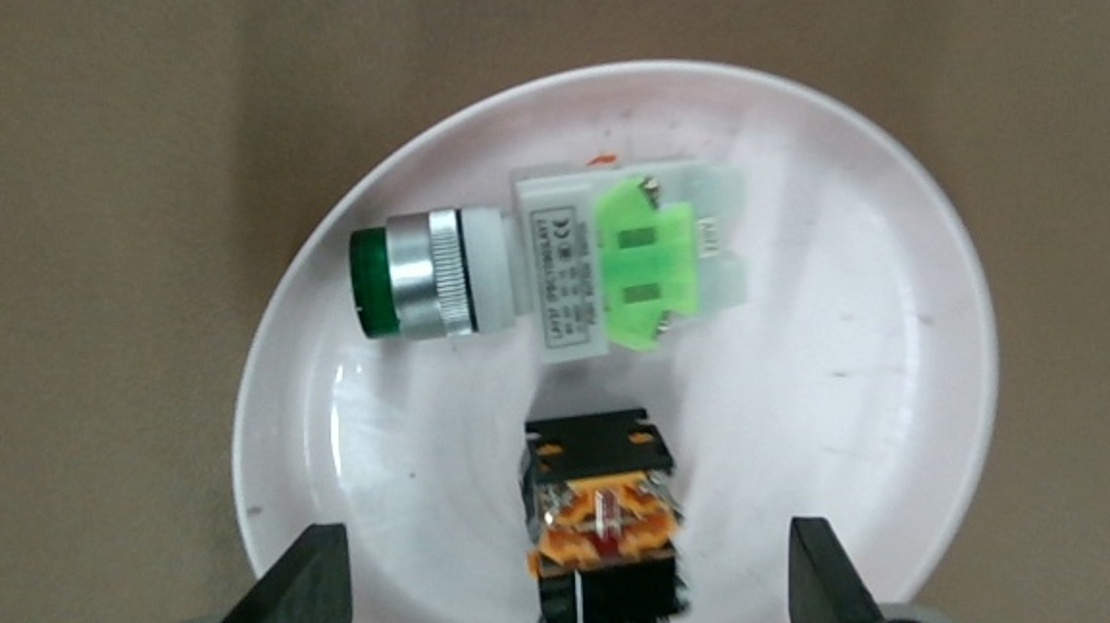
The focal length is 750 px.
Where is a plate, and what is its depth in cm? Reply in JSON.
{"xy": [835, 397], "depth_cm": 20.5}
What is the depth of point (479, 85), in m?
0.164
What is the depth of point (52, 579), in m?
0.173
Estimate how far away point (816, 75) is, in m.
0.181
